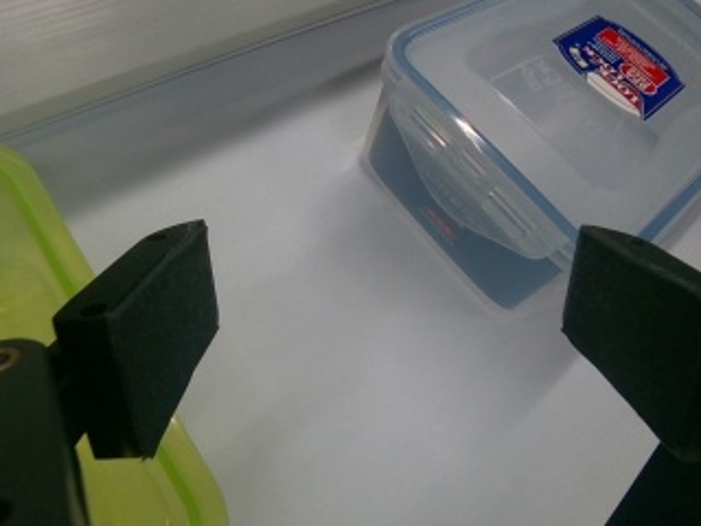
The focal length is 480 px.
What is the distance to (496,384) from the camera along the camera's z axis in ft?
0.649

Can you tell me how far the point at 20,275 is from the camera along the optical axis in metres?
0.174

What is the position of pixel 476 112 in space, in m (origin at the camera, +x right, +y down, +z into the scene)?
(0.045, -0.054, 0.169)

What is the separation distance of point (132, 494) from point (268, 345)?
0.213 ft

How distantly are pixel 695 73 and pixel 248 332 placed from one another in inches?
8.99

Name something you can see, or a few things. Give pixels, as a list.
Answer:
- clear lidded box (575, 121)

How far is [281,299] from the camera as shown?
193 millimetres

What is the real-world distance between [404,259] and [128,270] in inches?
5.86

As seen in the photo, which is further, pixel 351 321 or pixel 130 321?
pixel 351 321

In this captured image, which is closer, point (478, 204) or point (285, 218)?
point (478, 204)

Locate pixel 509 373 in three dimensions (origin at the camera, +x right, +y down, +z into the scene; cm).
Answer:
(6.8, 4.7, 20.2)

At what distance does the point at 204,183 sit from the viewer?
8.28 inches

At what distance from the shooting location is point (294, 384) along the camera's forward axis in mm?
178

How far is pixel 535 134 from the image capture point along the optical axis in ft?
0.557

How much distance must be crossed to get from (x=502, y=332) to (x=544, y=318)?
2.4 cm

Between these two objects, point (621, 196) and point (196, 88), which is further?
point (196, 88)

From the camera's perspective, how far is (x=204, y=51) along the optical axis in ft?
0.761

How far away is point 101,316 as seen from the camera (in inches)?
2.69
